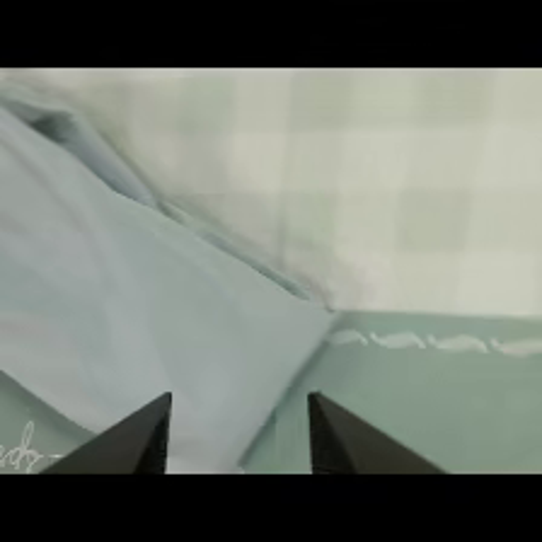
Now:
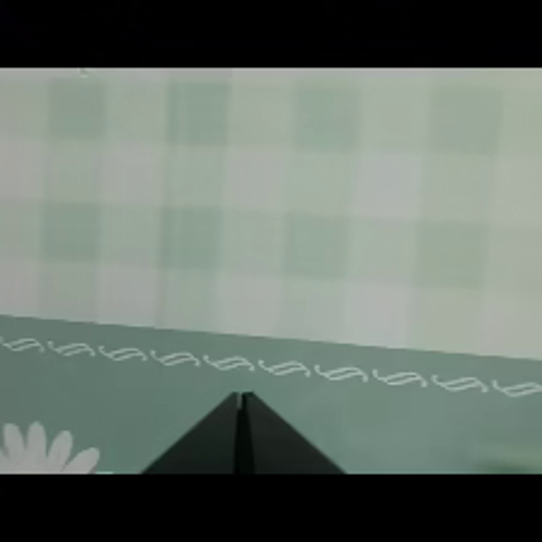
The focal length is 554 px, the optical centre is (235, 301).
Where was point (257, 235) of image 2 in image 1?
[384, 204]
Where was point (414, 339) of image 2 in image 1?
out of view
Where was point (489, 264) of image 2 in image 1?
out of view
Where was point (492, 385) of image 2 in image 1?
out of view
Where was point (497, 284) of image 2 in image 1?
out of view
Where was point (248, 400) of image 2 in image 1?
on the gripper
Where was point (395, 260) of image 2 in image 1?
out of view
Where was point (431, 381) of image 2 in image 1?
out of view
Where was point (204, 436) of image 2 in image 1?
on the gripper
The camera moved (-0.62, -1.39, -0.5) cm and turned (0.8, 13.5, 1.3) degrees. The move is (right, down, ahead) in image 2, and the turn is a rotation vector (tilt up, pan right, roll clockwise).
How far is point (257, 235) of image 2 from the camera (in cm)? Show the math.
Match in image 1: (384, 204)
Lens distortion: small
Without the rotation = (384, 204) rotated by (-0.8, -13.5, -1.3) degrees = (248, 213)
Parallax in y = 213 - 235 = -22 px
Pixels from centre = 213 - 301 = -88 px
Depth = (focal length * move down - pixels from centre * move ahead) / parallax = (554 * (-1.39) - (-88) * (-0.5)) / (-22) = (-770.06 - 44) / (-22) = -814.06 / (-22) = 37.0 cm
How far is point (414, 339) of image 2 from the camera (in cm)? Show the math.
Match in image 1: out of view, so can't triangulate
Estimated depth: about 35.9 cm
